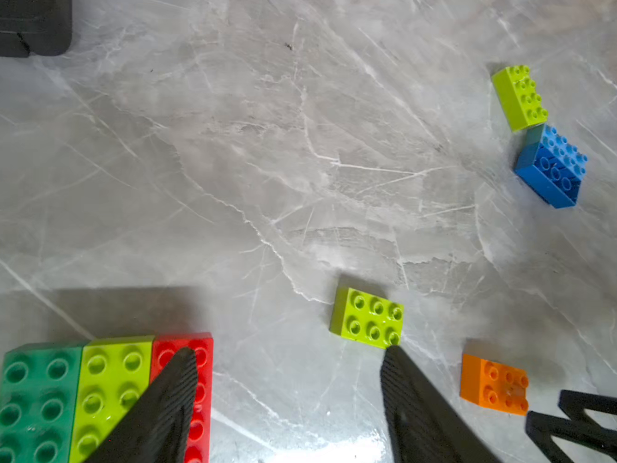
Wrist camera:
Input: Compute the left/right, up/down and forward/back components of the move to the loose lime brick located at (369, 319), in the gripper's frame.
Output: 0.058 m to the right, 0.091 m down, 0.098 m forward.
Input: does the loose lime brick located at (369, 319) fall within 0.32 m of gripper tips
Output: Yes.
